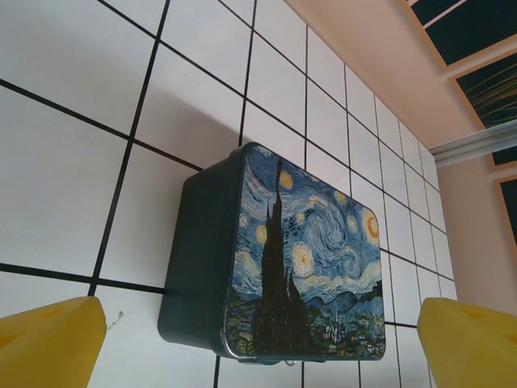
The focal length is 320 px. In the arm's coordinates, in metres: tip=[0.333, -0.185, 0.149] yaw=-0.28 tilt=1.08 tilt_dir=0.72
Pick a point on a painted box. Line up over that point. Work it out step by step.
Painted box: at (273, 274)
Spot straight below the gripper: (91, 315)
Gap right in the picture ≈ 0.074 m
Gap up in the picture ≈ 0.023 m
Picture right, in the arm's axes = (cos(yaw), sin(yaw)) = (cos(-0.28), sin(-0.28)) = (0.961, -0.276)
Picture up, in the arm's axes = (-sin(yaw), cos(yaw)) = (0.276, 0.961)
Move = gap right × picture right + gap up × picture up = 0.074 × (0.961, -0.276) + 0.023 × (0.276, 0.961) = (0.077, 0.002) m
Goal = tip + move = (0.333, -0.185) + (0.077, 0.002) = (0.410, -0.183) m
Distance to move = √(0.077² + 0.002²) = 0.077 m
Lined up already (within 0.02 m)? 0.077 ≥ 0.02, so no
